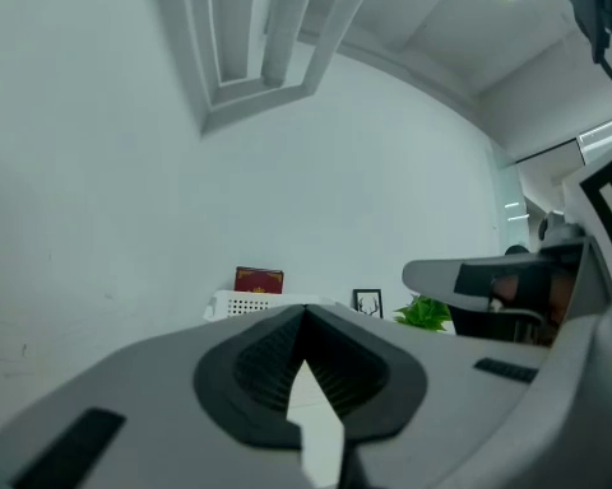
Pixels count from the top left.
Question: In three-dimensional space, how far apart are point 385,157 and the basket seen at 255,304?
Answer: 103.0 cm

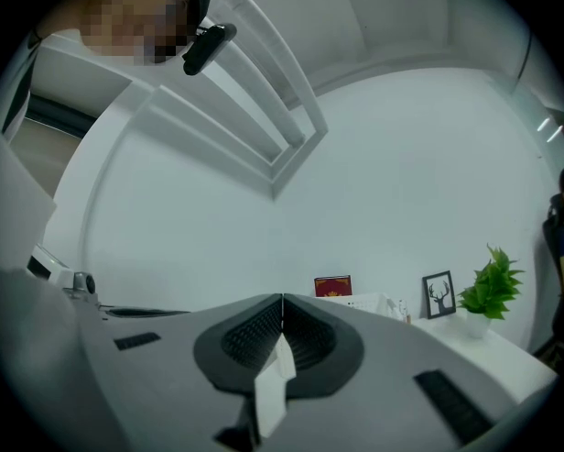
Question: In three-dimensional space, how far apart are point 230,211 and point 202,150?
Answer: 32.9 cm

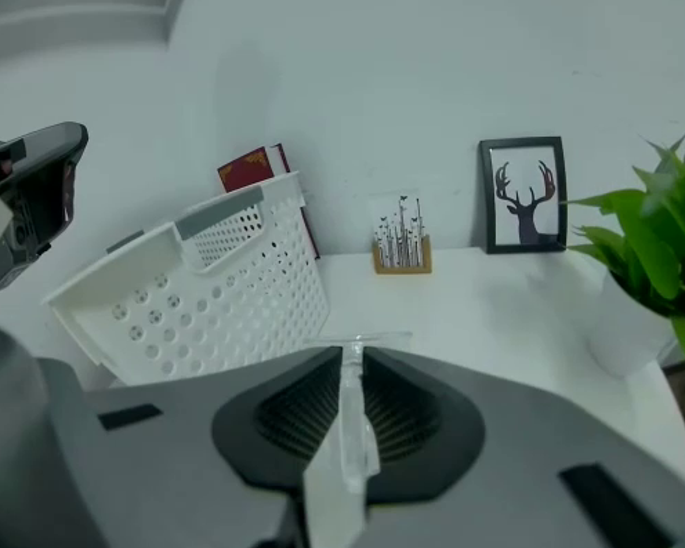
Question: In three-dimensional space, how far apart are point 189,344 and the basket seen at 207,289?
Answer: 4.2 cm

